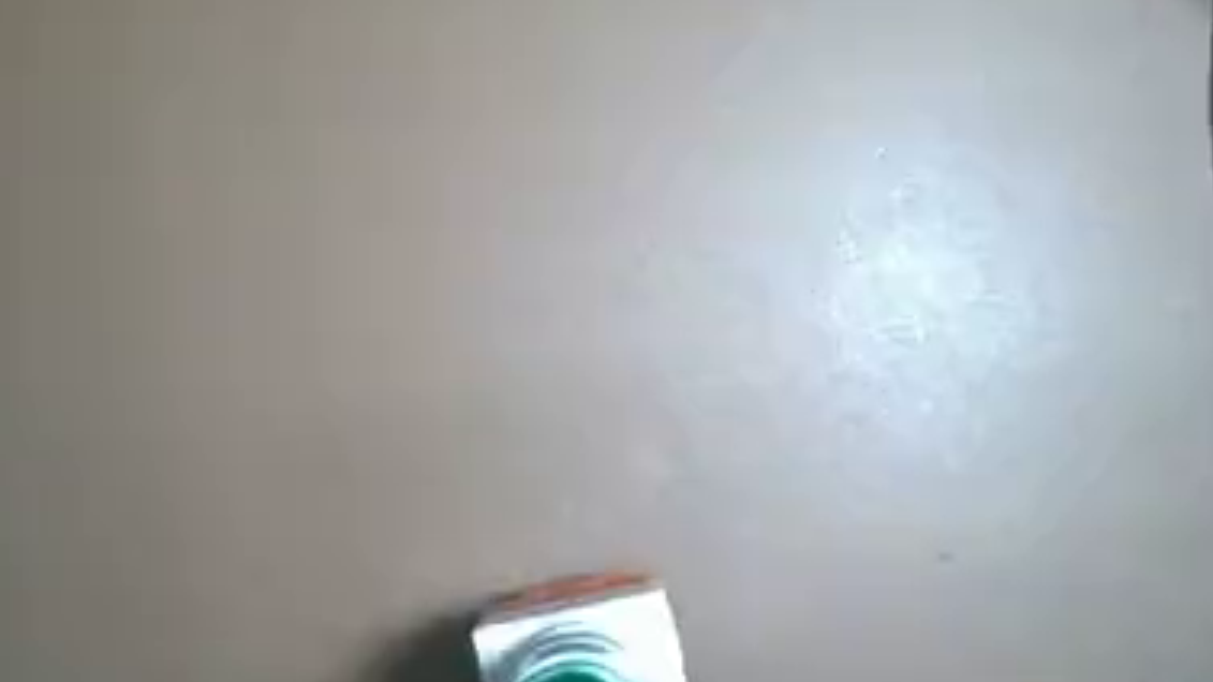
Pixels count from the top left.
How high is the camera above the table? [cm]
27.1 centimeters

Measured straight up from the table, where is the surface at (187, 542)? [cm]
0.0 centimeters

